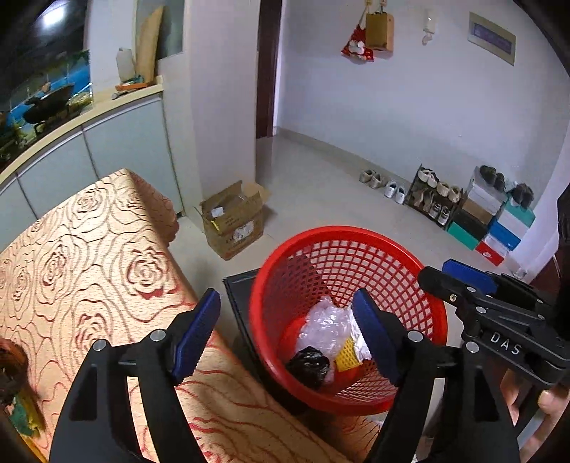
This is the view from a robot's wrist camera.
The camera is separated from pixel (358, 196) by 1.510 m.
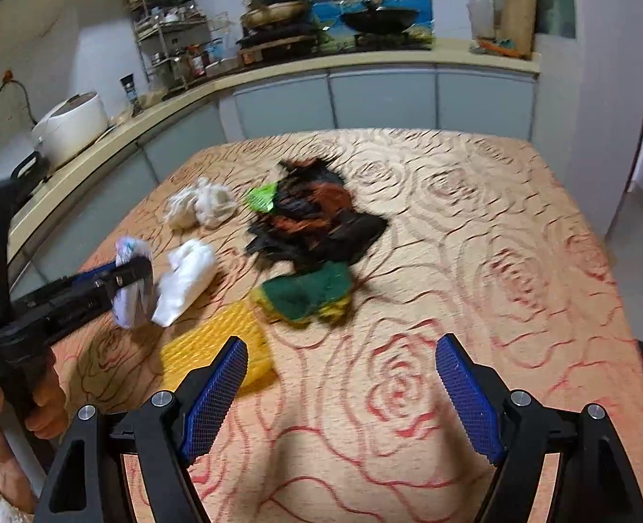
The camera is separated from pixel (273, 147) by 0.478 m.
